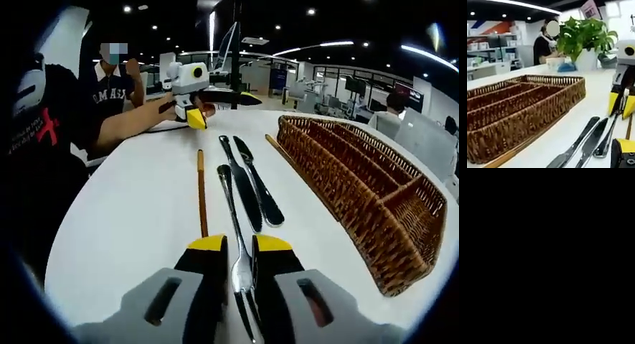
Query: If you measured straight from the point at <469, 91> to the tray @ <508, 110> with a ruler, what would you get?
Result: ~0.169 m
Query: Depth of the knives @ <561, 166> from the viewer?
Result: ~0.164 m
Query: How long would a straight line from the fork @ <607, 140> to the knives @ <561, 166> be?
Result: ~0.082 m
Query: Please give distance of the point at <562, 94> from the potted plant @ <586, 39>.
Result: ~0.537 m
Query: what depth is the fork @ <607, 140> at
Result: ~0.204 m
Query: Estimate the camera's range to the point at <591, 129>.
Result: ~0.240 m
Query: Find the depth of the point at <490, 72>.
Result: ~2.844 m
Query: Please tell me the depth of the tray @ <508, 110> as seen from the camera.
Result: ~0.303 m
